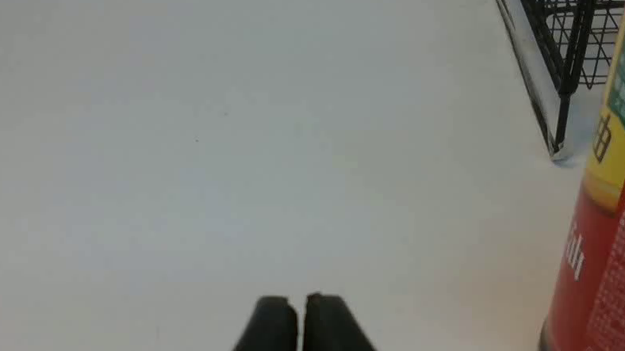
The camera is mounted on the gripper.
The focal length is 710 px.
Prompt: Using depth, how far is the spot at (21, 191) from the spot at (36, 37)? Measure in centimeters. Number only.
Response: 16.4

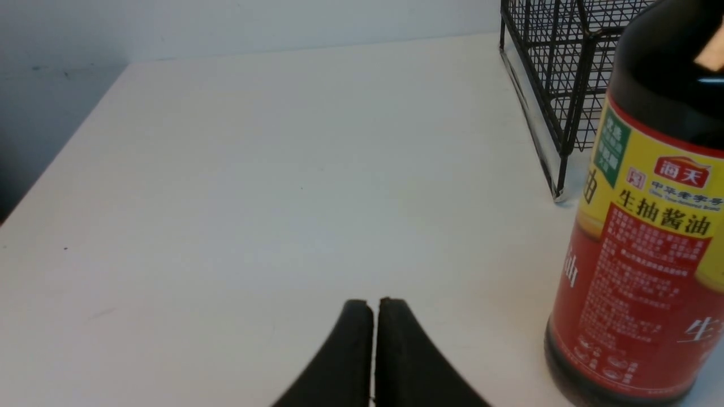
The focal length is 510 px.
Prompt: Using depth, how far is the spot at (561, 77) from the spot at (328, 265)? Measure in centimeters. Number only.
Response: 27.6

